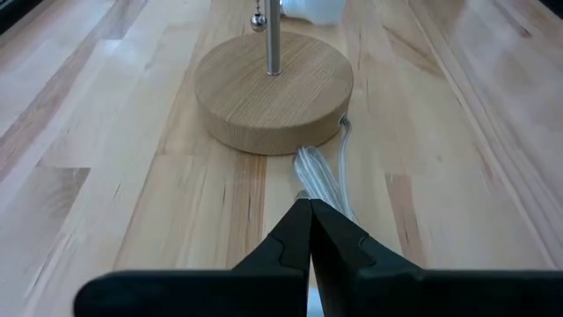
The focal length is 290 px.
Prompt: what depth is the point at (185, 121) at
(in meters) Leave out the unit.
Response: 0.258

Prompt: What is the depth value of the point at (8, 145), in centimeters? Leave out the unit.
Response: 24.0

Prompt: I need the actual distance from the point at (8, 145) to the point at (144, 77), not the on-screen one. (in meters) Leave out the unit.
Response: 0.130

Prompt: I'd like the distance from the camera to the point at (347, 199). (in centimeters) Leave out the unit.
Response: 20.7

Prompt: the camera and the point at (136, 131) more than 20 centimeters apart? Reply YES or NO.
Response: YES.

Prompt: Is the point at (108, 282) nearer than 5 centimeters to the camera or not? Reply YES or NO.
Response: YES.

